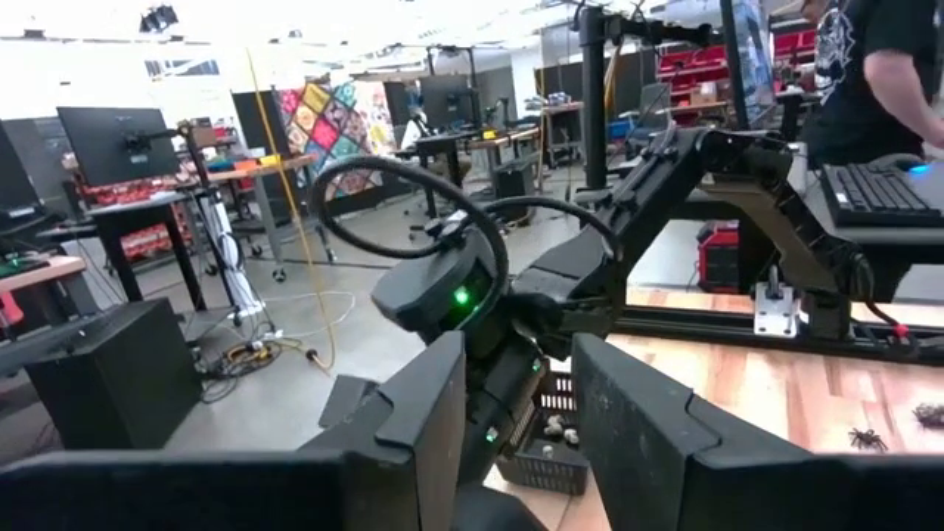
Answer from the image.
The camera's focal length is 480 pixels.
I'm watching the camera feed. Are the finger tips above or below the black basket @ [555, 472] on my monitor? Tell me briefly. The finger tips appear above the black basket @ [555, 472] in the picture.
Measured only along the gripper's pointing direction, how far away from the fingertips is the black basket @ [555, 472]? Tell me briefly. 10.6 in.
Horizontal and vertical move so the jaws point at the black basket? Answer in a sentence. It needs 2.6 in right and 11.2 in down.
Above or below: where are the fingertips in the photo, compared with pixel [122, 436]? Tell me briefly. The fingertips appear above pixel [122, 436] in the photo.
